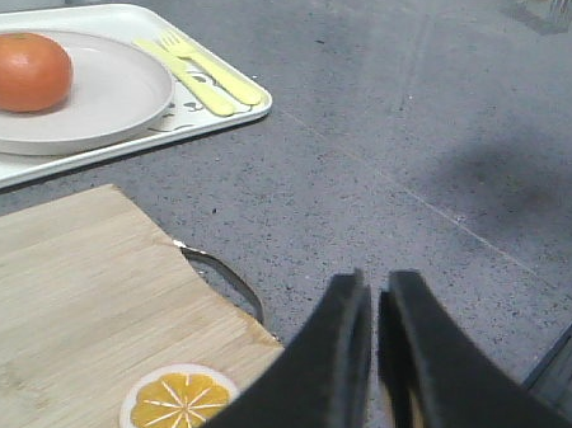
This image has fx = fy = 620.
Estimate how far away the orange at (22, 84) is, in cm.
48.8
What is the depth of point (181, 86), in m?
0.609
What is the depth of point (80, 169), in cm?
47.9
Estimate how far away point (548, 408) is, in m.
0.073
